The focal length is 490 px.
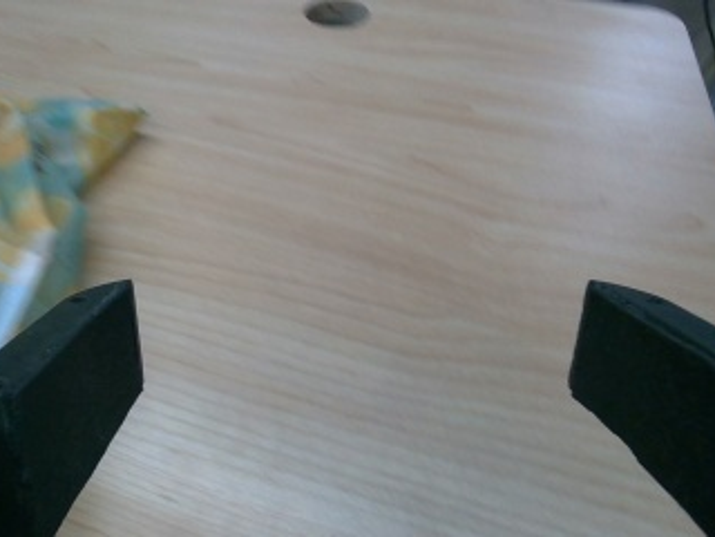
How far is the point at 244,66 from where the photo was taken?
31.3 cm

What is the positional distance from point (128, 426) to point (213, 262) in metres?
0.076

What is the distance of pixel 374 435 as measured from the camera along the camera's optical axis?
6.51 inches

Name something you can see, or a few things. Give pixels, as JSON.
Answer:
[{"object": "grommet", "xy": [338, 12]}]

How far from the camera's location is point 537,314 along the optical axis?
201 millimetres

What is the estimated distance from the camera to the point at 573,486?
0.523 ft

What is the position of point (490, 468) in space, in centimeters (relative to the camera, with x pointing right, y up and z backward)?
(4.3, -6.5, -16.1)

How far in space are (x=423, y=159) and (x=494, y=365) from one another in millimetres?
121

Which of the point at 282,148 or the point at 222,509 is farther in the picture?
the point at 282,148

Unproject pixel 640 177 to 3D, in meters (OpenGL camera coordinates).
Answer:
(0.143, 0.046, -0.259)

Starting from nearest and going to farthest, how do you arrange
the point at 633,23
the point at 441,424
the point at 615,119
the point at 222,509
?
the point at 222,509 < the point at 441,424 < the point at 615,119 < the point at 633,23

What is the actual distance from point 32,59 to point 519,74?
1.063 ft

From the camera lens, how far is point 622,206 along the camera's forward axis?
245 millimetres

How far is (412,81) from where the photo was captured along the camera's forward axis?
30.9 centimetres

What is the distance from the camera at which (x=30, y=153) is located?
0.684 ft

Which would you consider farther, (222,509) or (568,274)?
(568,274)

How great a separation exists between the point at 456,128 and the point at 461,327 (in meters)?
0.133

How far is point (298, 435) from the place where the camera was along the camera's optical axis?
163mm
